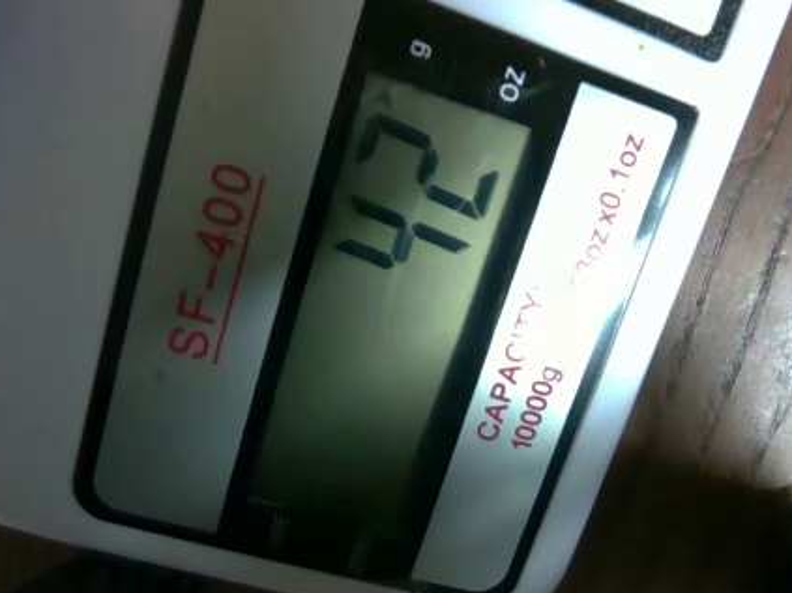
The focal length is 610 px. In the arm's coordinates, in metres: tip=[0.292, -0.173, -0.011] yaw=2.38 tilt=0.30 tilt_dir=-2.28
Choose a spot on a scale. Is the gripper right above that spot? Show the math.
Scale: at (293, 231)
Going straight down, the gripper lands at: (483, 552)
Offset right in the picture ≈ -0.022 m
Offset up in the picture ≈ 0.049 m
Picture right, in the arm's axes = (cos(yaw), sin(yaw)) = (cos(2.38), sin(2.38)) = (-0.724, 0.690)
Picture up, in the arm's axes = (-sin(yaw), cos(yaw)) = (-0.690, -0.724)
Move = offset right · picture right + offset up · picture up = -0.022 · (-0.724, 0.690) + 0.049 · (-0.690, -0.724) = (-0.018, -0.051) m
Target = tip + move = (0.292, -0.173) + (-0.018, -0.051) = (0.274, -0.224) m
Length of the move = √((-0.018)² + (-0.051)²) = 0.054 m
Lined up (within 0.02 m)? 0.054 ≥ 0.02, so no
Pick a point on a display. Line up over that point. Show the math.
Display: at (435, 152)
Going straight down, the gripper lands at: (483, 552)
Offset right in the picture ≈ -0.006 m
Offset up in the picture ≈ 0.058 m
Picture right, in the arm's axes = (cos(yaw), sin(yaw)) = (cos(2.38), sin(2.38)) = (-0.724, 0.690)
Picture up, in the arm's axes = (-sin(yaw), cos(yaw)) = (-0.690, -0.724)
Move = offset right · picture right + offset up · picture up = -0.006 · (-0.724, 0.690) + 0.058 · (-0.690, -0.724) = (-0.036, -0.046) m
Target = tip + move = (0.292, -0.173) + (-0.036, -0.046) = (0.256, -0.219) m
Length of the move = √((-0.036)² + (-0.046)²) = 0.058 m
Lined up already (within 0.02 m)? 0.058 ≥ 0.02, so no
